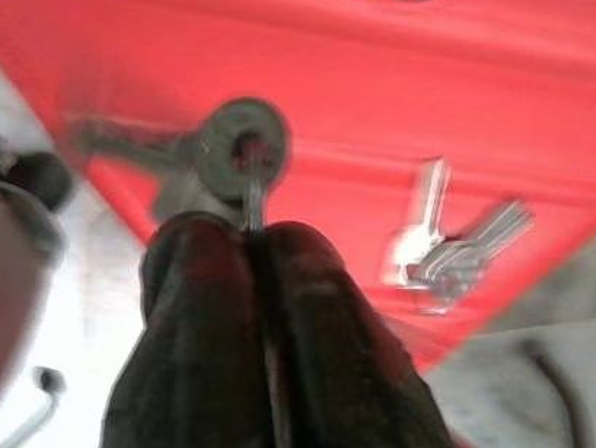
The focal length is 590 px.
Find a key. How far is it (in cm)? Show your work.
Location: (417, 238)
Endpoints: (399, 286), (447, 165)
Size in pixels = sqrt((447 - 399)^2 + (286 - 165)^2) = 130 px
Real size: about 4.9 cm
Distance from the camera = focal length * real size / size in pixels = 590 * 4.9 / 130 = 22.2 cm
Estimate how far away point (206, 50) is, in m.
0.202
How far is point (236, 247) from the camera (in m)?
0.083
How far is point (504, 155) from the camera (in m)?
0.225
